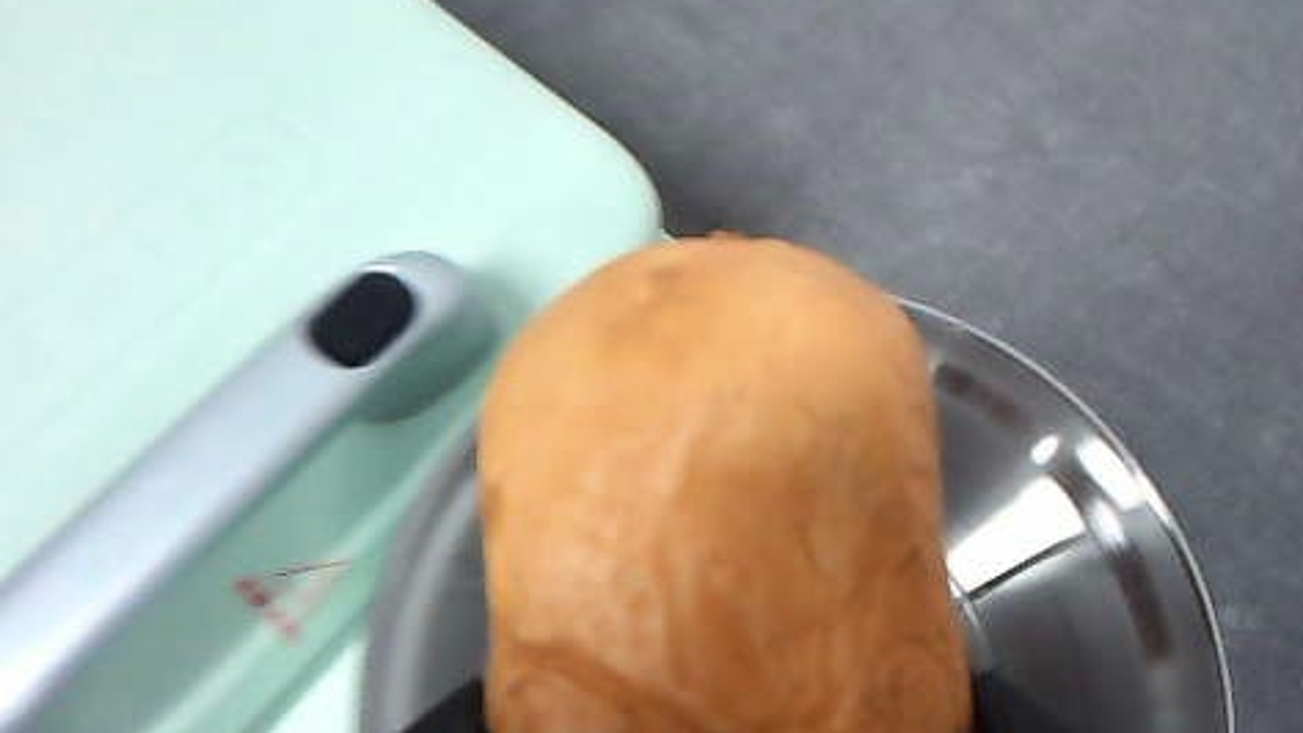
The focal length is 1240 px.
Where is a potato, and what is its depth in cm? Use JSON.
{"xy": [725, 682], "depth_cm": 10.7}
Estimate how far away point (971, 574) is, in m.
0.25
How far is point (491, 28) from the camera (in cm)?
42.2
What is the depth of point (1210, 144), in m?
0.44
